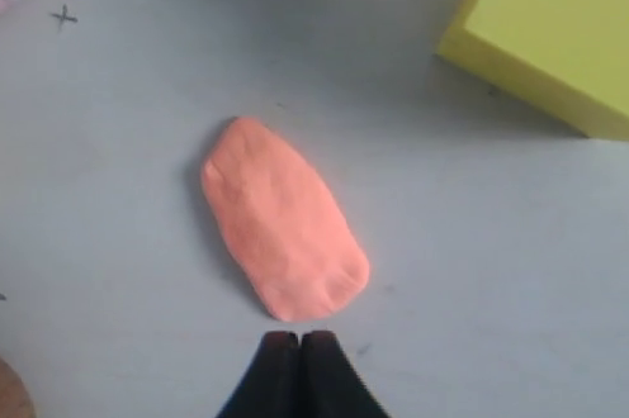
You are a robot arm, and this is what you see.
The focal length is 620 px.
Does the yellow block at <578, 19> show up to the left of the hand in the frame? nope
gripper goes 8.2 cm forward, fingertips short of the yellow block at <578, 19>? nope
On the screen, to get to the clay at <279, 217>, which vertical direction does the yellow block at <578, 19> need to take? down
